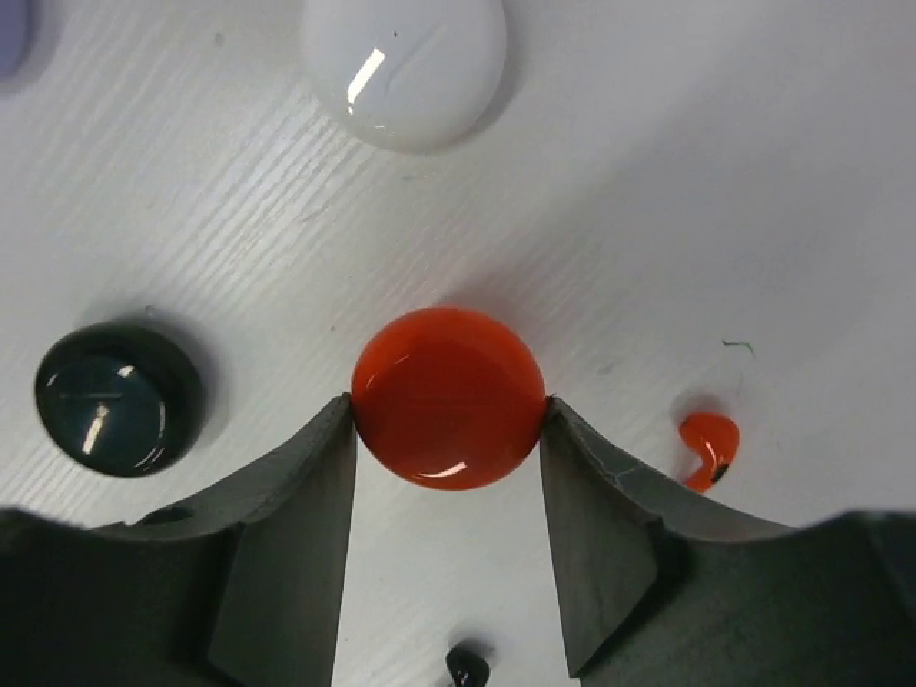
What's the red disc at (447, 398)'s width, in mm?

About 47 mm.

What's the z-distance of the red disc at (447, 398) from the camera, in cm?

Around 13.1 cm.

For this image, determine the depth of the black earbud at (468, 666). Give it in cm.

The camera is 19.6 cm from the black earbud at (468, 666).

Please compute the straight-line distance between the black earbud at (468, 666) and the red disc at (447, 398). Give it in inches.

4.7 in

